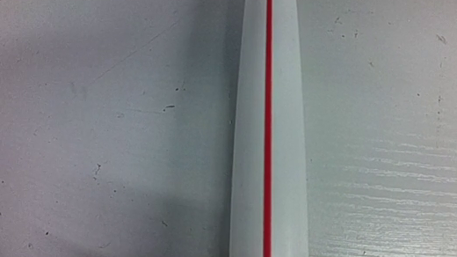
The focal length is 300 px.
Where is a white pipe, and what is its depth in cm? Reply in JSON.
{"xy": [248, 237], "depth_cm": 8.4}
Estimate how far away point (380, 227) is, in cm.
10.6
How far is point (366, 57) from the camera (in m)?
0.143
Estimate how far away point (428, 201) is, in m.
0.109
